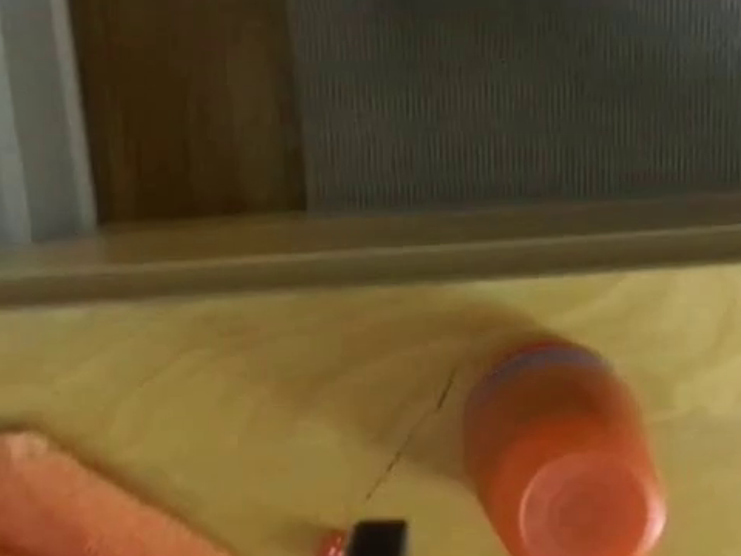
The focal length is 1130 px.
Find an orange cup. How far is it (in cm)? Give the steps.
Location: (554, 437)
Opposite edges: (478, 499), (644, 435)
Span in the image = sqrt((644 - 478)^2 + (499 - 435)^2) = 178 px
Real span ≈ 6.3 cm
Depth = focal length * real span / span in the image = 1130 * 6.3 / 178 = 40.0 cm
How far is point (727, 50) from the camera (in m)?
1.197
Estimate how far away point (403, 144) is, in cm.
121.7
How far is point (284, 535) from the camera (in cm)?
50.4
